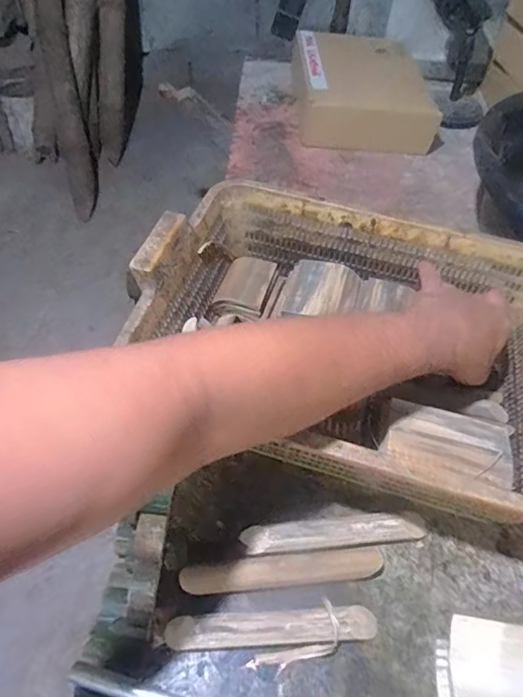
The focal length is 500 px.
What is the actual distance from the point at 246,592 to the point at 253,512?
62mm

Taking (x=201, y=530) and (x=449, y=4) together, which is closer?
(x=201, y=530)

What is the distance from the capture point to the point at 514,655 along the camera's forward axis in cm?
38.0

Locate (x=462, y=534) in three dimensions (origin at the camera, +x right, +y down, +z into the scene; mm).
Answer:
(173, 159, 444)

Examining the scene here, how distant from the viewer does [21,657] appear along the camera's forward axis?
0.83 meters

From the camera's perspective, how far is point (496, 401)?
505 mm

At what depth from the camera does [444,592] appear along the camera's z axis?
417mm

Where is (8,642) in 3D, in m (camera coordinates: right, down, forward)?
(-0.415, 0.478, 0.835)

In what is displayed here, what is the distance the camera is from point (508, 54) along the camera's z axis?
907 mm

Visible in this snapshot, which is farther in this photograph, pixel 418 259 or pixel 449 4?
pixel 449 4

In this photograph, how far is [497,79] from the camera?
36.97 inches

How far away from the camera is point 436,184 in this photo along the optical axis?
0.76 m

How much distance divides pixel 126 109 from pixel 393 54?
4.277ft

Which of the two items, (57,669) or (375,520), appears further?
(57,669)

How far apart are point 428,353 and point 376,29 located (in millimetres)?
807

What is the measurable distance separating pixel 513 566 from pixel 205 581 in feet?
0.85

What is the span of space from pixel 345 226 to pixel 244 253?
0.397ft

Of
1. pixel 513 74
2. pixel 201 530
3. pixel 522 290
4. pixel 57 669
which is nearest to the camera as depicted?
pixel 201 530

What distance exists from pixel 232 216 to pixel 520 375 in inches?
13.65

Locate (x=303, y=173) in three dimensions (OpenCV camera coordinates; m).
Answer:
(0.064, -0.263, 0.735)

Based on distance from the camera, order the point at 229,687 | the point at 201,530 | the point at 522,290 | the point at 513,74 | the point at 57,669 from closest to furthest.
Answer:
the point at 229,687
the point at 201,530
the point at 522,290
the point at 57,669
the point at 513,74

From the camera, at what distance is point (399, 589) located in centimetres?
41.4

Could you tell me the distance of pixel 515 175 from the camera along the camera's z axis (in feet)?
2.42
